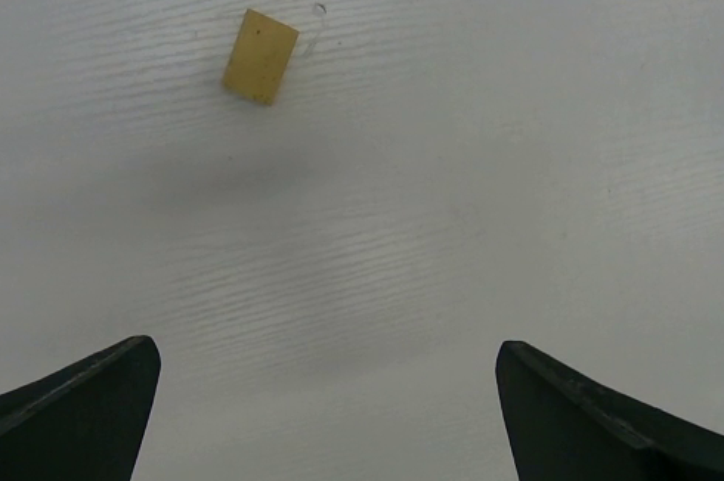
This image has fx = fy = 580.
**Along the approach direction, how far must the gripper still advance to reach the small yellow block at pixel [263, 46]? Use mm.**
137 mm.

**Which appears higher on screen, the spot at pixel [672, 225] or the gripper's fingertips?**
The spot at pixel [672, 225] is higher in the photo.

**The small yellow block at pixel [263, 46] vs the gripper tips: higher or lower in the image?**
The small yellow block at pixel [263, 46] is higher in the image.

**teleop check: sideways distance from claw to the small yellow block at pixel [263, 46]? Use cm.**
I'd say 2.9 cm left.

